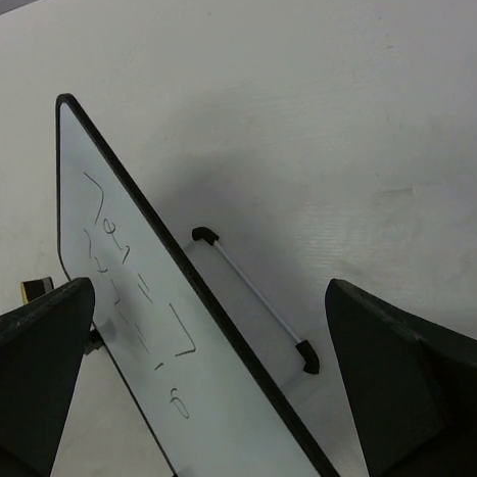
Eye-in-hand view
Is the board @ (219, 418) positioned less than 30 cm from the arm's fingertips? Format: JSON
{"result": true}
